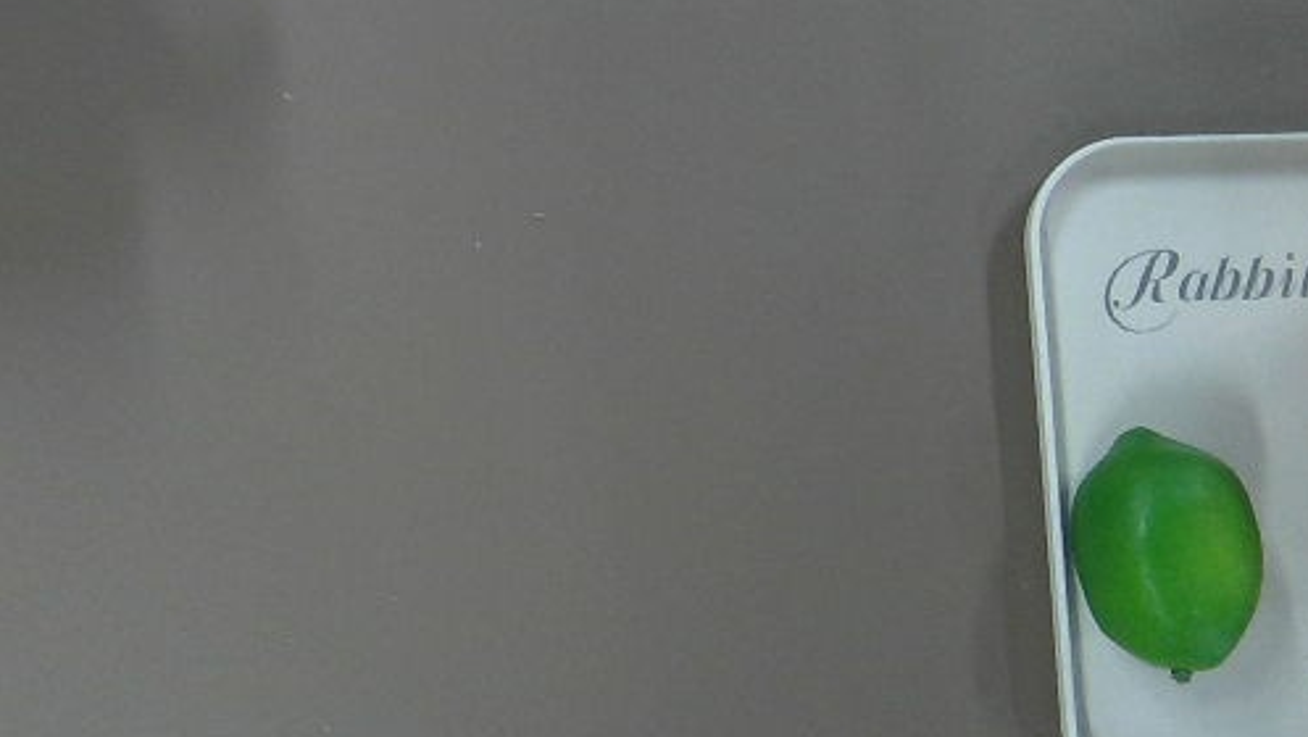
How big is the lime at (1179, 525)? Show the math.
Actual size ≈ 6.2 cm
Edge pixels: (1116, 643), (1216, 458)
Size in the image = √((1216 − 1116)² + (643 − 458)²) = 210 px
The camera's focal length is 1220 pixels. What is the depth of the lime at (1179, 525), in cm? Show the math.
Distance from the camera = focal length × actual size ÷ size in the image = 1220 × 6.2 ÷ 210 = 36.0 cm
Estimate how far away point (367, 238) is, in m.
0.392
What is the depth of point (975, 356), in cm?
40.0
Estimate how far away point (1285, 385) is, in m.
0.403
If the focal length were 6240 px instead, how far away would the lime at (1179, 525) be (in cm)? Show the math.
Distance from the camera = focal length × actual size ÷ size in the image = 6240 × 6.2 ÷ 210 = 184.2 cm
